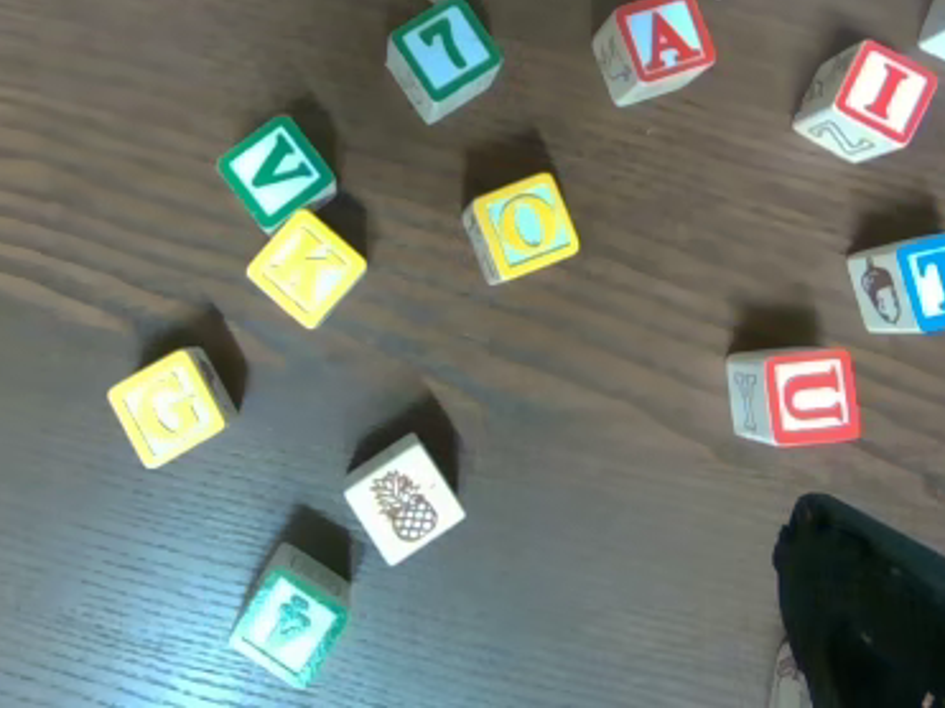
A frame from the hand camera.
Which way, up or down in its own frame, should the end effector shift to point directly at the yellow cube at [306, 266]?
Down.

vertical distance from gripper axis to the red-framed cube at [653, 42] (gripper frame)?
Up by 1.0 centimeters.

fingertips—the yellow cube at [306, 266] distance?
Roughly 18.7 centimeters.

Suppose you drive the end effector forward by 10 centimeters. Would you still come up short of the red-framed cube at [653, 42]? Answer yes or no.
Yes.

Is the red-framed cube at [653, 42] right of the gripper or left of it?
Right.

